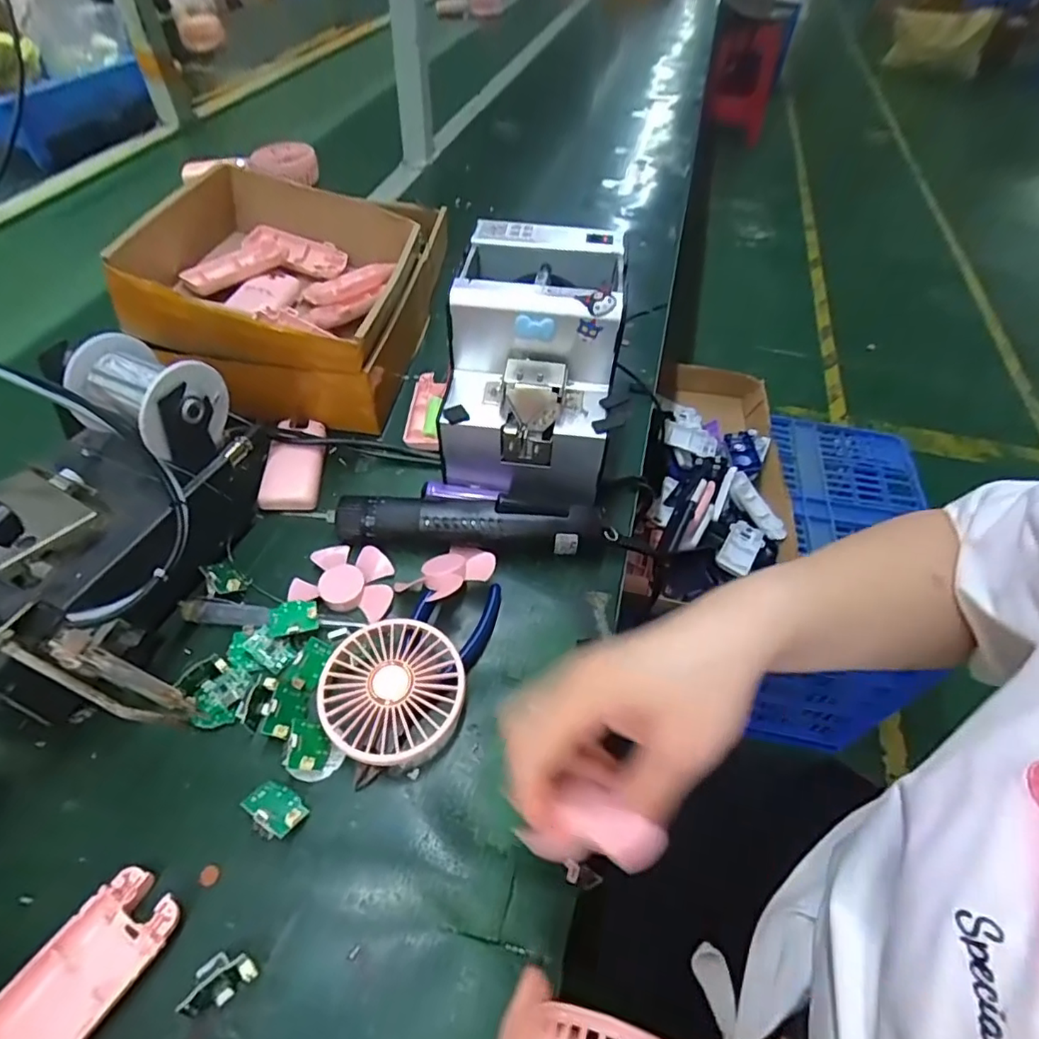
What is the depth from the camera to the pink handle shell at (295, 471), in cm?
47.0
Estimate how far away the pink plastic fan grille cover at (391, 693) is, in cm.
35.4
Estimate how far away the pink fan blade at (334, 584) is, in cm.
40.7
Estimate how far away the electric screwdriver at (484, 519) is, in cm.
42.6
